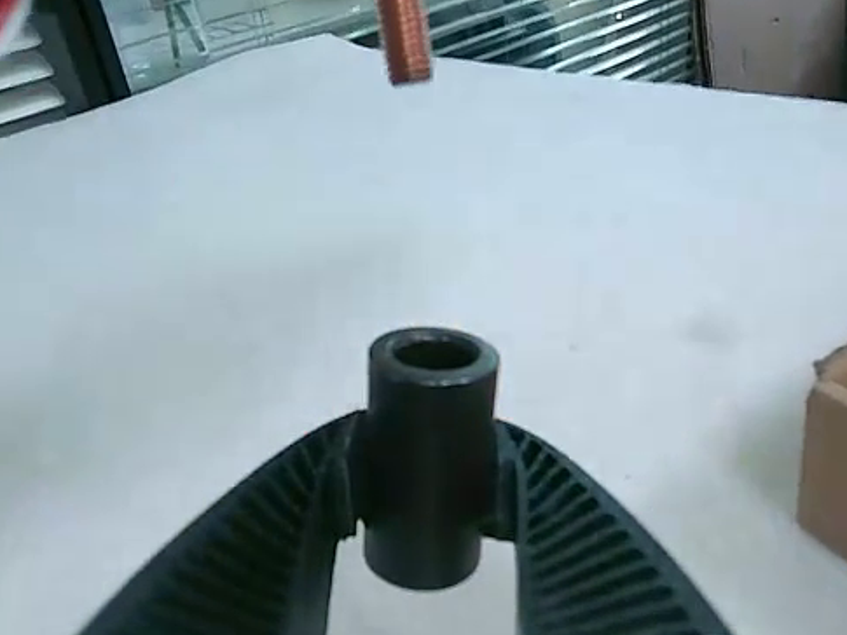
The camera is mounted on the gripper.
1. Can I get the width of the sleeve located at [430, 445]? Roughly is fine.
2cm.
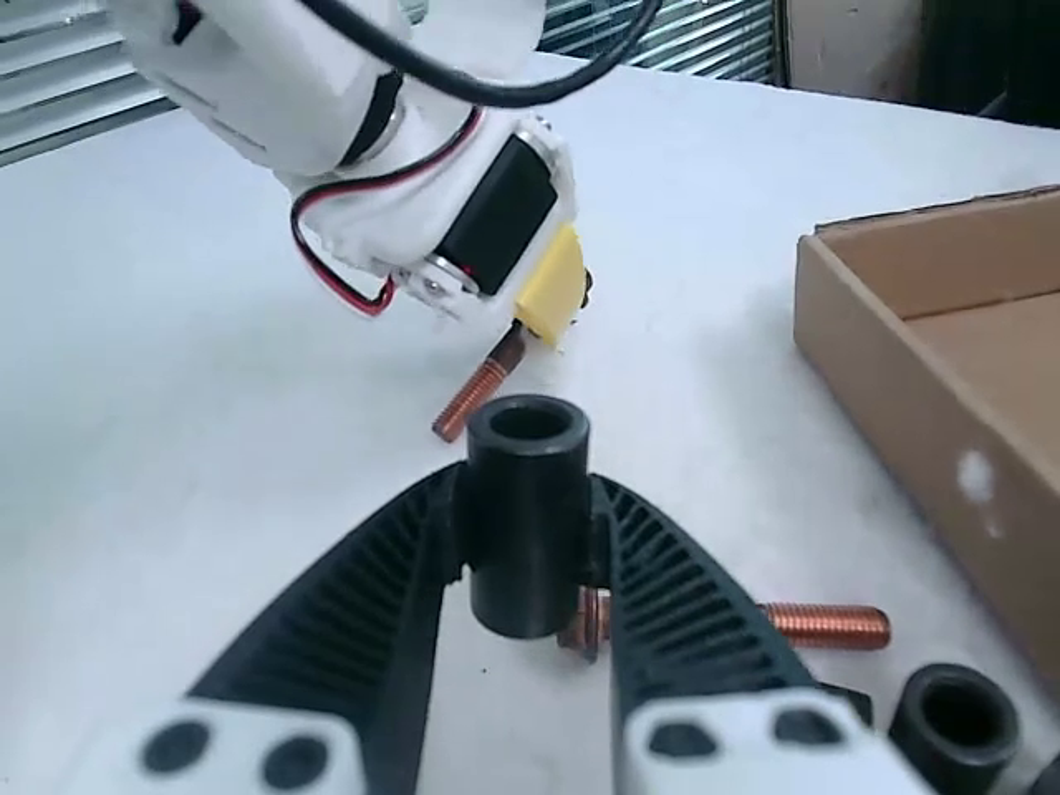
2. Can I get the width of the black sleeve located at [530, 507]? Roughly is fine.
2cm.
